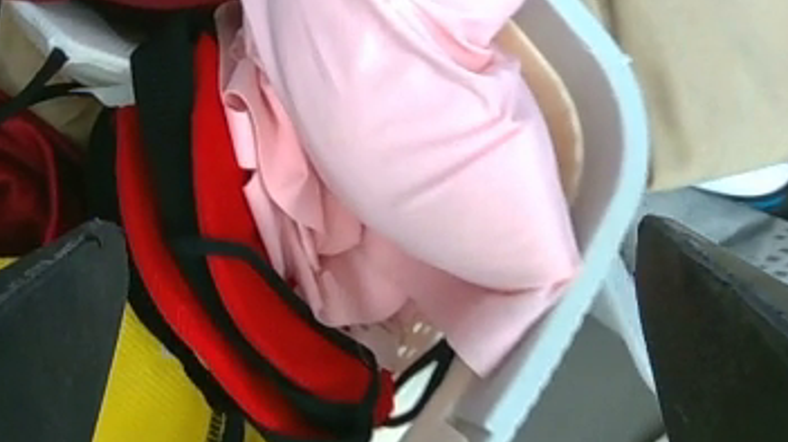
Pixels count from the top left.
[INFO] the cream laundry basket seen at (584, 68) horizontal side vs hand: right
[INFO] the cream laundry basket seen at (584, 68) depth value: 27 cm
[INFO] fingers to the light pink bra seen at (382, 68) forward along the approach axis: 8 cm
